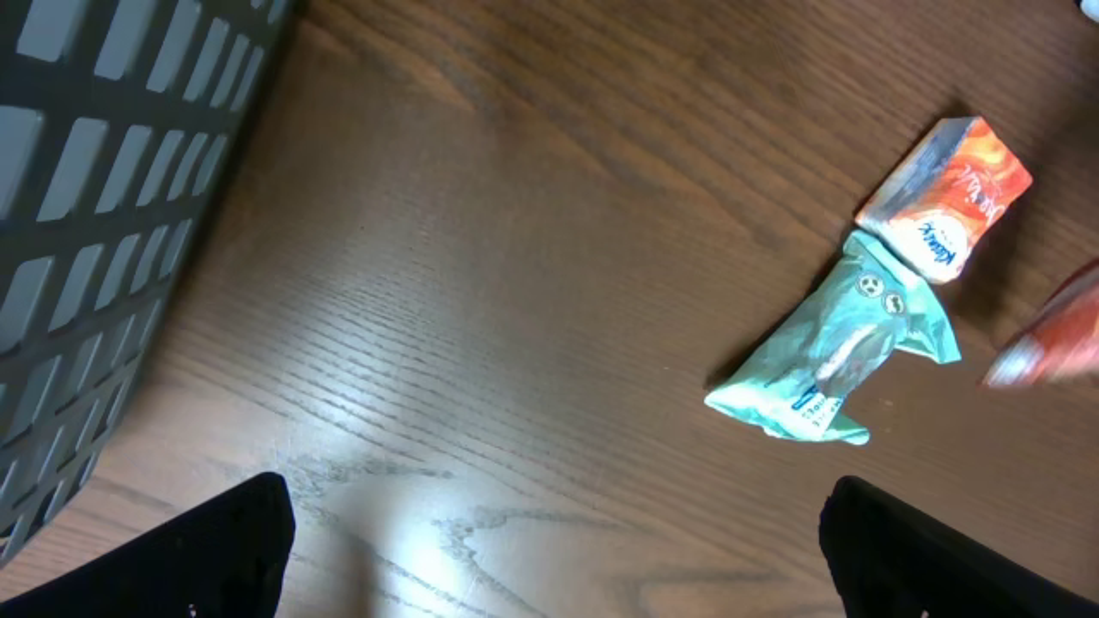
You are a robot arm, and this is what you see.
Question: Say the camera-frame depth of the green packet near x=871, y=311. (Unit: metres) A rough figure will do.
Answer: 0.28 metres

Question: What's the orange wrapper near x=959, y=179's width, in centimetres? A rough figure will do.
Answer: 7 centimetres

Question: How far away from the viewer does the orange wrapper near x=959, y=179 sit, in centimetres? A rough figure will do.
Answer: 28 centimetres

